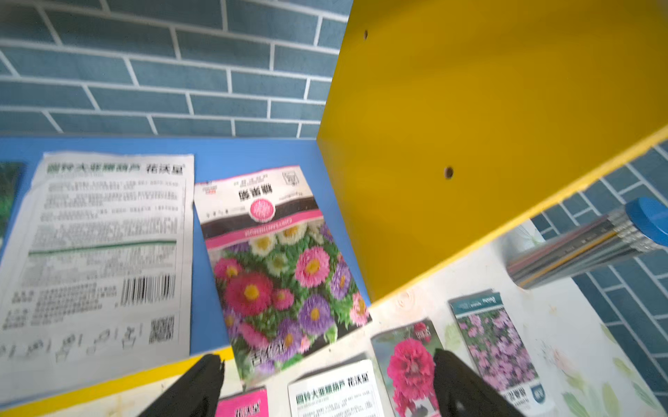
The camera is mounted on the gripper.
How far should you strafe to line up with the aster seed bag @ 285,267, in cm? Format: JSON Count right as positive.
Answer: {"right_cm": -3.6}
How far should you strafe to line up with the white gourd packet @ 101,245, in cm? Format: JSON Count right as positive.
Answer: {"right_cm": -17.0}
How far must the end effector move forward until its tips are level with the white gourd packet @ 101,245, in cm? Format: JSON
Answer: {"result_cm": 8.9}
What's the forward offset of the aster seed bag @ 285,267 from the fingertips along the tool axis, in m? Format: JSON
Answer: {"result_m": 0.107}
